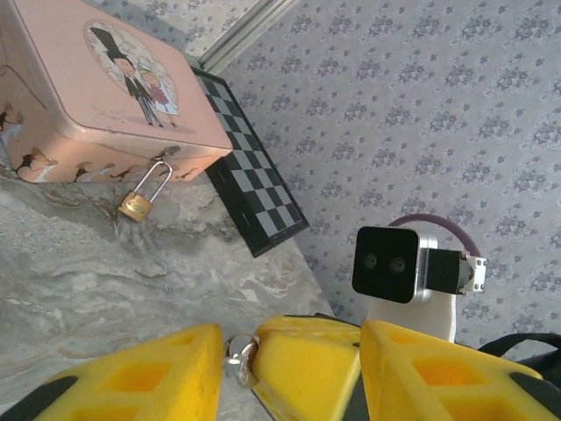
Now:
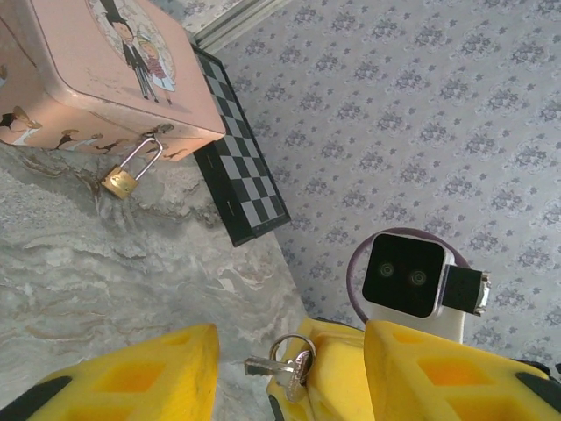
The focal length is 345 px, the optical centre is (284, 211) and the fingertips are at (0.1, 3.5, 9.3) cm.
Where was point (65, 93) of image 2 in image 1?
[74, 129]
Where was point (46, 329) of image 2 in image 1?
[77, 350]
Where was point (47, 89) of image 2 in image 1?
[58, 128]
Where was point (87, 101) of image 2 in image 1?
[95, 134]
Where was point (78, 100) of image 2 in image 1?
[86, 134]
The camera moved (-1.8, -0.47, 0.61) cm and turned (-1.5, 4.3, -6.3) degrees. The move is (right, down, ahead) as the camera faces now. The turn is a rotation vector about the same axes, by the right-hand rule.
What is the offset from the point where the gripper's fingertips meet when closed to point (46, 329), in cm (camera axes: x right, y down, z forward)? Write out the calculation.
In image 1: (77, 350)
Lens distortion: small
Corrected for the turn = (77, 350) rotated by (1.5, -4.3, 6.3) degrees = (28, 321)
Parallax in x = 28 - 46 = -18 px
Pixels from centre = 28 - 284 = -256 px
Depth = (focal length · move right - pixels from centre · move ahead) / parallax = (345 · (-1.8) - (-256) · 0.61) / (-18) = (-621 - (-156.16)) / (-18) = -464.84 / (-18) = 25.8 cm
Right of the camera ≈ -18.1 cm
Down from the camera ≈ 9.0 cm
Offset = (right, down, depth) - fingertips = (-18.1, 9.0, 25.8) - (0.1, 3.5, 9.3) = (-18.2, 5.5, 16.5) cm
If I closed now, would that point be between the fingertips? no
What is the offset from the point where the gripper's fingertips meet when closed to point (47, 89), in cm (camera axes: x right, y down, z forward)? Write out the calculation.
In image 1: (58, 128)
Lens distortion: small
Corrected for the turn = (58, 128) rotated by (1.5, -4.3, 6.3) degrees = (29, 86)
Parallax in x = 29 - 47 = -18 px
Pixels from centre = 29 - 284 = -255 px
Depth = (focal length · move right - pixels from centre · move ahead) / parallax = (345 · (-1.8) - (-255) · 0.61) / (-18) = (-621 - (-155.55)) / (-18) = -465.45 / (-18) = 25.9 cm
Right of the camera ≈ -18.1 cm
Down from the camera ≈ -9.2 cm
Offset = (right, down, depth) - fingertips = (-18.1, -9.2, 25.9) - (0.1, 3.5, 9.3) = (-18.2, -12.7, 16.6) cm
If I closed now, would that point be between the fingertips? no
